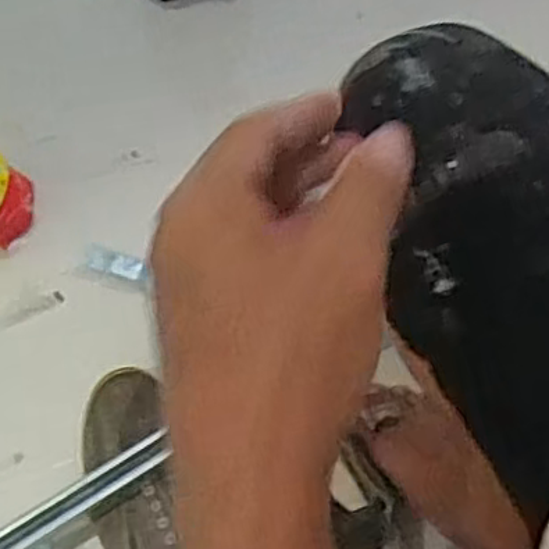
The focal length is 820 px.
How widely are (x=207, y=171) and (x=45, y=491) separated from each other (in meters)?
0.579

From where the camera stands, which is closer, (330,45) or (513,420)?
(513,420)

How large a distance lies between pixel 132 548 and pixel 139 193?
1.346ft

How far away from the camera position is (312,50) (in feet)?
4.349

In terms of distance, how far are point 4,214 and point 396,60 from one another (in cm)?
52.7

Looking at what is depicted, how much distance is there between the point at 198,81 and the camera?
1259 millimetres

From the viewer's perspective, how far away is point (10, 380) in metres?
0.813

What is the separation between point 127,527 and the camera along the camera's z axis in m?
0.718

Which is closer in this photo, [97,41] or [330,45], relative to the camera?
[97,41]

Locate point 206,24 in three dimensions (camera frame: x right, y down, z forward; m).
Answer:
(-0.099, -0.363, 1.163)

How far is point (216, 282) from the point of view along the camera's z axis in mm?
250

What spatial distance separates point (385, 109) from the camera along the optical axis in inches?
18.45

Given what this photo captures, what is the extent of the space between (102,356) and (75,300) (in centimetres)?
7.0

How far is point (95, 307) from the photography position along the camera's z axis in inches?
33.67

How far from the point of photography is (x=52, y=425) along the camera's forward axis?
0.799 m

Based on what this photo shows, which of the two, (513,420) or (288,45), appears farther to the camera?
(288,45)

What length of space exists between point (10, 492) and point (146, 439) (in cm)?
14.5

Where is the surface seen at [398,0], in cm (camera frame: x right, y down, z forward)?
(20.0, -44.8, 132.6)

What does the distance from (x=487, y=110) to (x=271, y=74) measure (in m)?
0.912

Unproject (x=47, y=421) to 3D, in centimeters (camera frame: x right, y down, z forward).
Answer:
(-22.2, 14.3, 80.0)

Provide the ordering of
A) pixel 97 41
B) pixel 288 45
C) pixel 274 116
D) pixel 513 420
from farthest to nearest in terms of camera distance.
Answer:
pixel 288 45 → pixel 97 41 → pixel 513 420 → pixel 274 116

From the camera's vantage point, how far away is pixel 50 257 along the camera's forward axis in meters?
0.901

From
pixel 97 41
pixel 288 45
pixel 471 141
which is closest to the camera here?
pixel 471 141
